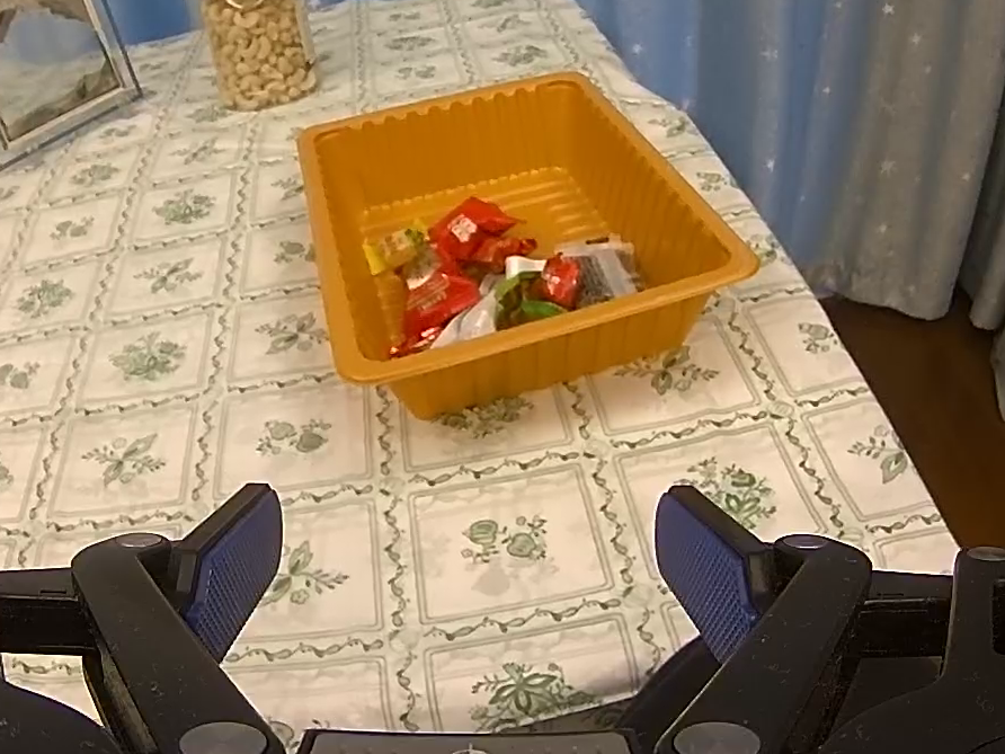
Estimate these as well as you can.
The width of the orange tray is 22 cm.
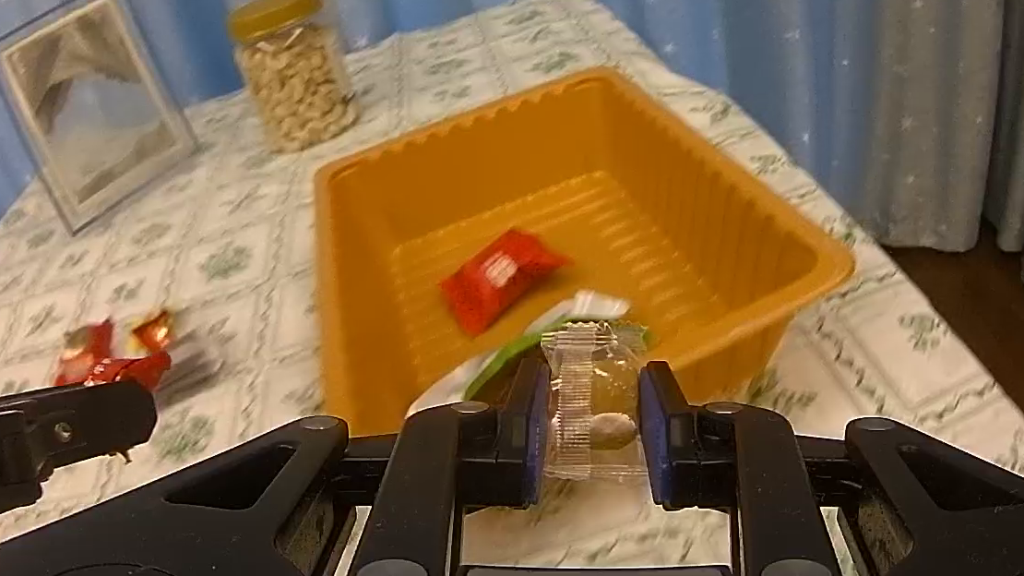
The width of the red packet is 4 cm.
